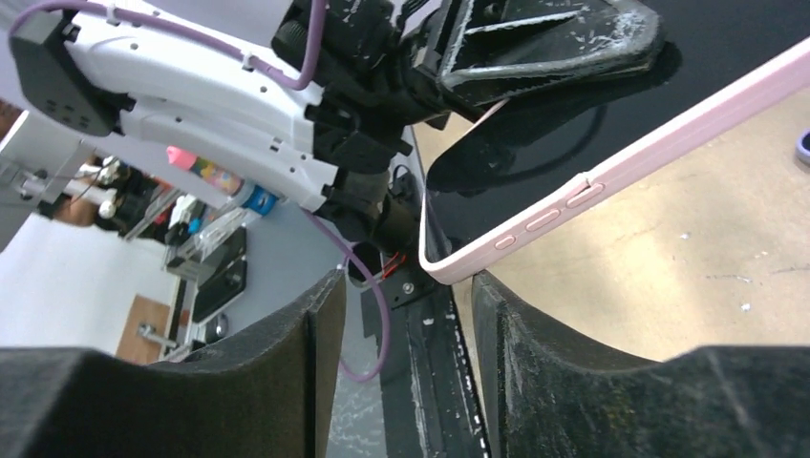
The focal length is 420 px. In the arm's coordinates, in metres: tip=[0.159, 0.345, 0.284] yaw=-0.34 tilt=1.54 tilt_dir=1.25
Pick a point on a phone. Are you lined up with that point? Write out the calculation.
Phone: pixel (575, 140)
Spot straight below the gripper: (617, 415)
Offset right in the image ≈ 0.067 m, ignoring height (the point only appears left of the landing spot because of the viewpoint)
Offset up in the image ≈ 0.031 m
Image right, in the arm's axes = (cos(yaw), sin(yaw)) = (cos(-0.34), sin(-0.34)) = (0.943, -0.333)
Image up, in the arm's axes = (-sin(yaw), cos(yaw)) = (0.333, 0.943)
Move = offset right · image right + offset up · image up = 0.067 · (0.943, -0.333) + 0.031 · (0.333, 0.943) = (0.074, 0.007) m
Target = tip + move = (0.159, 0.345) + (0.074, 0.007) = (0.233, 0.352) m
Distance to move = √(0.074² + 0.007²) = 0.074 m
Lined up (within 0.02 m)? 0.074 ≥ 0.02, so no
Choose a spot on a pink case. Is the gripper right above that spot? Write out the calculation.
Pink case: pixel (780, 76)
Spot straight below the gripper: (617, 415)
Offset right in the image ≈ 0.114 m
Offset up in the image ≈ 0.010 m
Image right, in the arm's axes = (cos(yaw), sin(yaw)) = (cos(-0.34), sin(-0.34)) = (0.943, -0.333)
Image up, in the arm's axes = (-sin(yaw), cos(yaw)) = (0.333, 0.943)
Move = offset right · image right + offset up · image up = 0.114 · (0.943, -0.333) + 0.010 · (0.333, 0.943) = (0.111, -0.029) m
Target = tip + move = (0.159, 0.345) + (0.111, -0.029) = (0.270, 0.316) m
Distance to move = √(0.111² + (-0.029)²) = 0.115 m
Lined up (within 0.02 m)? 0.115 ≥ 0.02, so no
